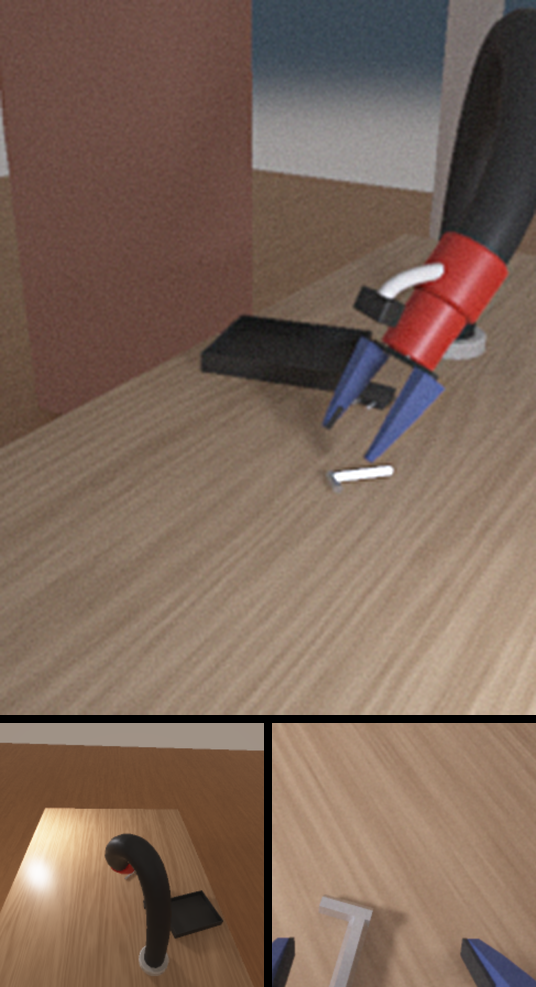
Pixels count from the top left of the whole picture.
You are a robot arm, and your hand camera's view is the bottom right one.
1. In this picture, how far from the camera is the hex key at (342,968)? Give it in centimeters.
14.0 centimeters
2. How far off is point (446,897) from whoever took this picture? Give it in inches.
6.7 inches
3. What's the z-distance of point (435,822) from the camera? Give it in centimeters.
18.8 centimeters
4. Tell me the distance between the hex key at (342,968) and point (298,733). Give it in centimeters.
15.2 centimeters
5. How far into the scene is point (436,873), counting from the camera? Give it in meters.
0.175 meters
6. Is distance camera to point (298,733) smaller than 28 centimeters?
Yes
